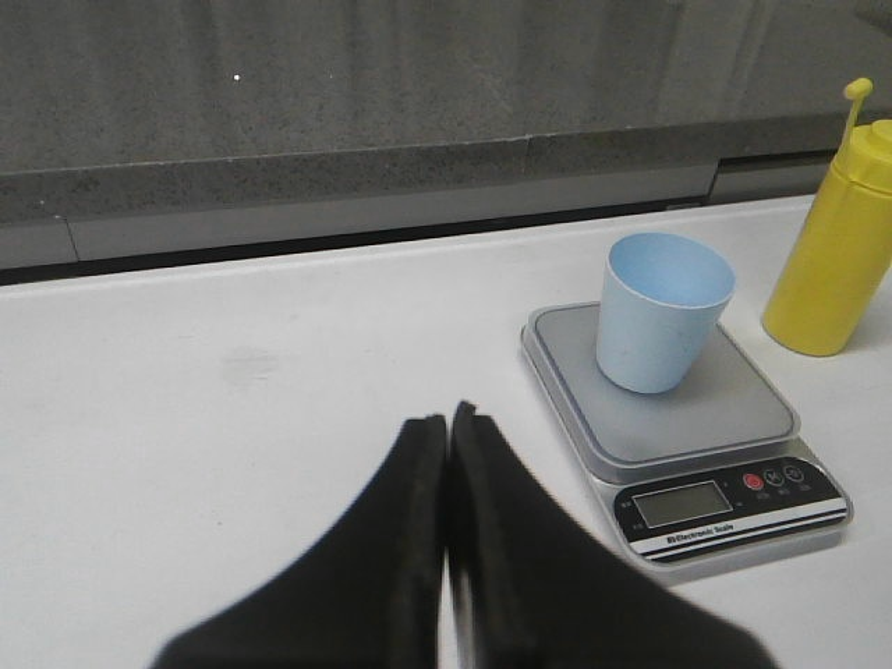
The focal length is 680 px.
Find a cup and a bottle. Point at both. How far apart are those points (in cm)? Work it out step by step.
Cup: pixel (666, 282), depth ≈ 43.7 cm
Bottle: pixel (841, 257), depth ≈ 47.6 cm
Offset across the image ≈ 13.3 cm
Depth offset = 47.6 - 43.7 = 3.9 cm
Distance = √(offset across the image² + depth offset²) = √(13.3² + 3.9²) = 13.9 cm
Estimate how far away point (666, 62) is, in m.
0.74
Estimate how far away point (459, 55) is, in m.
0.72
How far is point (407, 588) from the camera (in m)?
0.07
